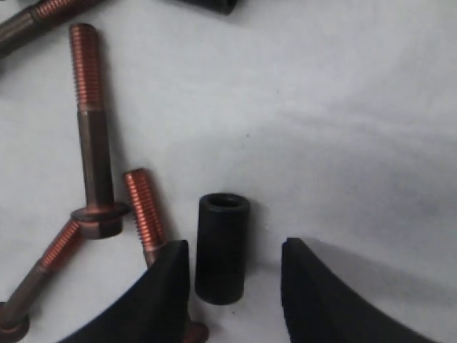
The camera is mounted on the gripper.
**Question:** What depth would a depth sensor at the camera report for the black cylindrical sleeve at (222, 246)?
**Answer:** approx. 108mm

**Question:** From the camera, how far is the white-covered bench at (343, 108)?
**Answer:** approx. 108mm

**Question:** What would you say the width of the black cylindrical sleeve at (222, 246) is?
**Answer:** approx. 16mm

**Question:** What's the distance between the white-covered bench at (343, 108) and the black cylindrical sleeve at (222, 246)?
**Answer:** approx. 57mm

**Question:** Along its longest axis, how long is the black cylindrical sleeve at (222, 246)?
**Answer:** approx. 36mm

